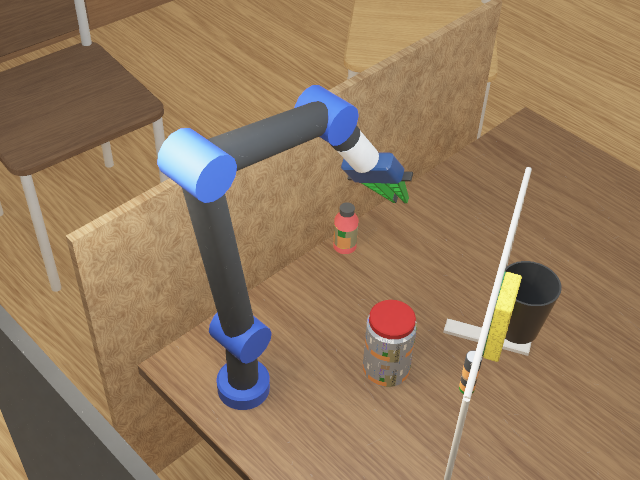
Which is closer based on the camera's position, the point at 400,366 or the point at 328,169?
the point at 400,366

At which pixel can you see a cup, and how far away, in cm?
(532, 292), 140.3 cm

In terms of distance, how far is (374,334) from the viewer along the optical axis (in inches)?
60.22

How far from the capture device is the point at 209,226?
123.6cm

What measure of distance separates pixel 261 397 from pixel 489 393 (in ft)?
1.326

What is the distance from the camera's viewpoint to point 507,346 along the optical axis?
1.671 metres

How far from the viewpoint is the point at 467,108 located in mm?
2274

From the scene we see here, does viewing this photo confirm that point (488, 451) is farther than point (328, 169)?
No

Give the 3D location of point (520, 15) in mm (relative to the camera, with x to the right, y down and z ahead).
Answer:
(803, -899, 3636)

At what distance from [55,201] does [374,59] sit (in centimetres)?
107.7

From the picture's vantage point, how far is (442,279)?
179.9 centimetres

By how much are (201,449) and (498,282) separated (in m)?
1.208

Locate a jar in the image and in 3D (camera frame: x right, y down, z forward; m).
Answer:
[389,343], at (0.116, 0.173, 1.520)

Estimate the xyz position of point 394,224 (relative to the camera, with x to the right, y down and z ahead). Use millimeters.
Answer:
(156, -33, 1905)

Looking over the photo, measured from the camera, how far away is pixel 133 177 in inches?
114.24

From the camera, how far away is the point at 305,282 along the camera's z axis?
5.857ft

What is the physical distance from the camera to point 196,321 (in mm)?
1929

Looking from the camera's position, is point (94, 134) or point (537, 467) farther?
point (94, 134)

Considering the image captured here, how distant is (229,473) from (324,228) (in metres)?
0.631
